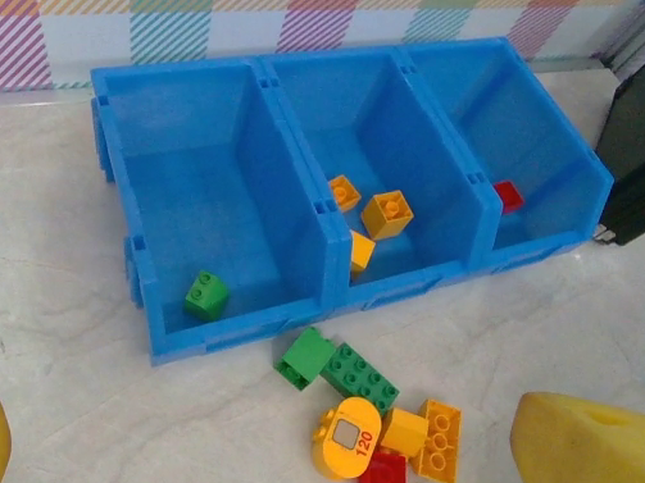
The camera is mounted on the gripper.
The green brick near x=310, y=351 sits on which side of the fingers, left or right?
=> right
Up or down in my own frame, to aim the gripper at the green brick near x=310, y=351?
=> down
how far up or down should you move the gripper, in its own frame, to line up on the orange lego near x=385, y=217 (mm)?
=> 131 down
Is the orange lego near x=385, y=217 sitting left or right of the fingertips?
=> right
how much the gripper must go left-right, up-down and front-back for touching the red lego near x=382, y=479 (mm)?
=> 101 right, 276 down, 201 forward
